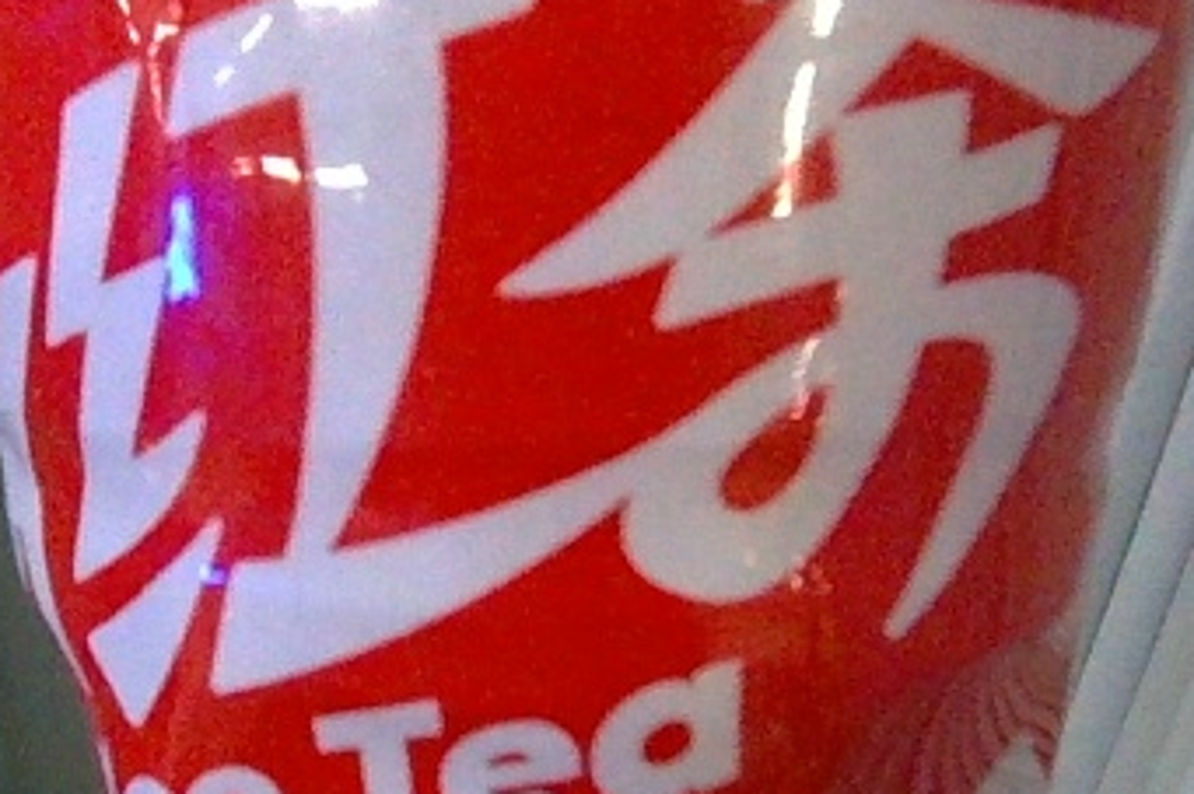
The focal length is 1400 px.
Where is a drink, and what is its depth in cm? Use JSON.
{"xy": [572, 341], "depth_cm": 5.5}
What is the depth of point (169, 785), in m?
0.06
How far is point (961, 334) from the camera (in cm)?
5.6
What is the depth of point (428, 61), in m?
0.05
